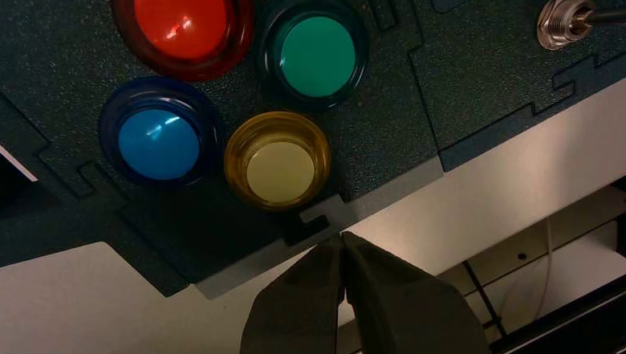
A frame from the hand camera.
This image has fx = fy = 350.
i need the depth for the surface at x=2, y=351
Roughly is fine. 9 inches
Roughly how far is the yellow button at x=280, y=169 from the red button at x=181, y=21 in the actual scene? Roughly is fine. 2 inches
How far away from the viewer does the yellow button at x=280, y=169 sit? Roughly is fine. 4 inches
distance the surface at x=624, y=49 and the surface at x=424, y=283
Roughly is fine. 4 inches
Looking at this photo, would you say the surface at x=208, y=262 is nearer to the camera than the red button at x=181, y=21? No
How far back from the lens is the surface at x=249, y=26? Roughly is fine. 4 inches
